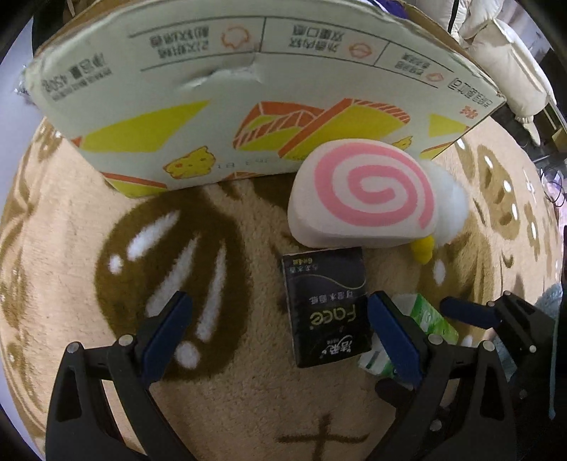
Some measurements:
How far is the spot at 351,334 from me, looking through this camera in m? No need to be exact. 0.11 meters
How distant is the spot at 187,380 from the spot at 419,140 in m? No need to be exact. 0.21 meters
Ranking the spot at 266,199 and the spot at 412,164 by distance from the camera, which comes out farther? The spot at 266,199
